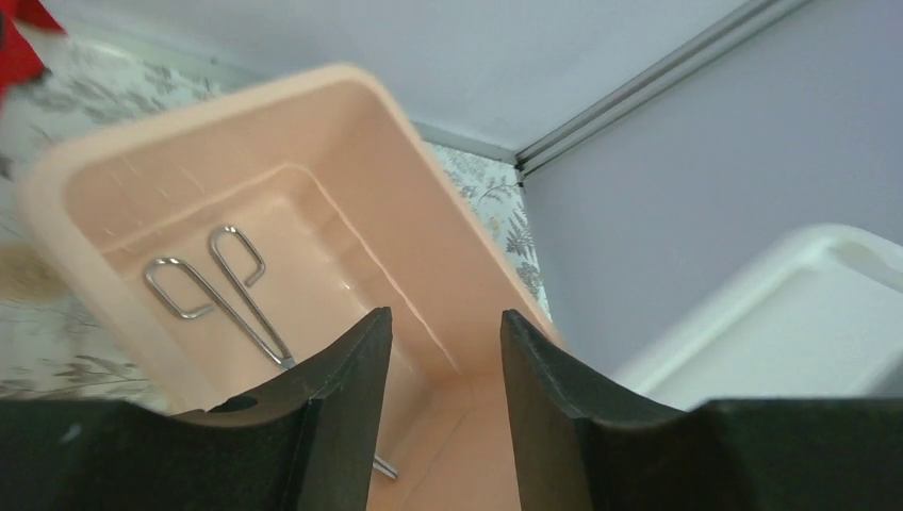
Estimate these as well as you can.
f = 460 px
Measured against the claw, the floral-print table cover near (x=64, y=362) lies left.
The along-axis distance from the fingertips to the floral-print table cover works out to 45 millimetres.
